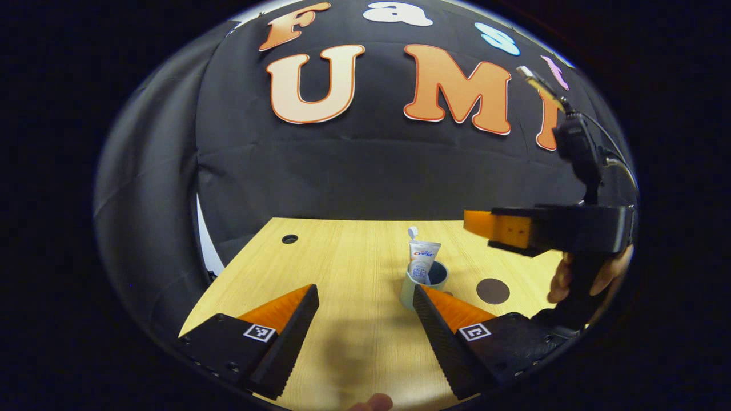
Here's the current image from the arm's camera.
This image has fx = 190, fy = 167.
How far from the camera would you say the small pale-blue round cup at x=410, y=291 is?
[A] 31.4 cm
[B] 12.2 cm
[C] 19.6 cm
A
Estimate depth: point x=461, y=246.
[A] 87.7 cm
[B] 52.7 cm
B
Depth difference? point x=505, y=277 vs. the white toothpaste tube at x=422, y=261.
[A] 7.3 cm
[B] 5.0 cm
A
Distance between the pale wood-grain bench at x=342, y=268 and the small pale-blue round cup at x=410, y=291 please
[A] 21.1 cm
[B] 12.5 cm
[C] 7.4 cm
[D] 35.5 cm
A
closest to cam between point x=442, y=298 and the dark round coaster at x=493, y=291?
[A] the dark round coaster at x=493, y=291
[B] point x=442, y=298
B
What's the as-the-crow-flies distance from the white toothpaste tube at x=422, y=261 to the dark round coaster at x=493, y=291?
[A] 26.4 cm
[B] 13.2 cm
A
What's the range from the camera to the pale wood-grain bench at x=342, y=268?
[A] 84.4 cm
[B] 46.4 cm
[C] 14.0 cm
[D] 25.5 cm
B
